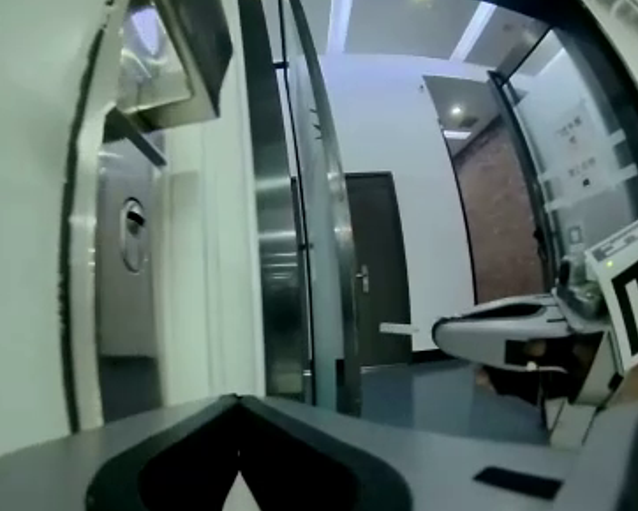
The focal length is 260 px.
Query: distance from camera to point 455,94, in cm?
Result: 399.1 cm
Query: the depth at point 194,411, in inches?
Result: 3.3 in
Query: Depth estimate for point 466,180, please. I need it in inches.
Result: 147.9 in
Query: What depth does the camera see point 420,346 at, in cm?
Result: 314.7 cm
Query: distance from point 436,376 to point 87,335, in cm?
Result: 309.3 cm
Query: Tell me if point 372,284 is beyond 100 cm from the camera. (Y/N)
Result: Y
